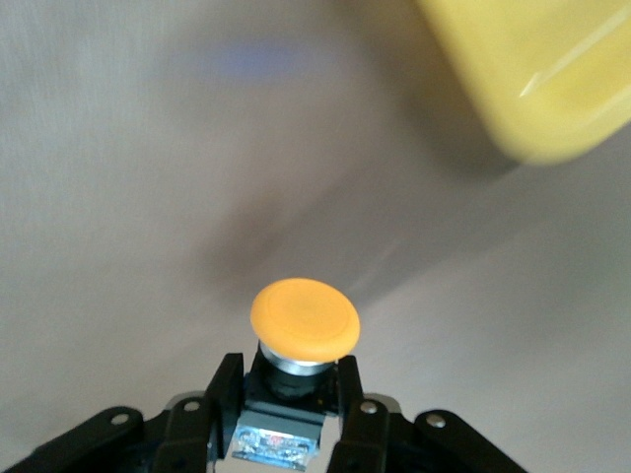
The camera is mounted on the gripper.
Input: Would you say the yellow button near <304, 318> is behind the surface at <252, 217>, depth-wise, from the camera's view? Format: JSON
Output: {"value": false}
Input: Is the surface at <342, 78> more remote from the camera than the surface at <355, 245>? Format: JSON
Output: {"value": false}
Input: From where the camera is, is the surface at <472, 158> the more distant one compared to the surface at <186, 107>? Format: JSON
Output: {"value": true}
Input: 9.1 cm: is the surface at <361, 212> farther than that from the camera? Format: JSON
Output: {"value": true}
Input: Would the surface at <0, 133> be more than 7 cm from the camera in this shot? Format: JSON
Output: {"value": true}
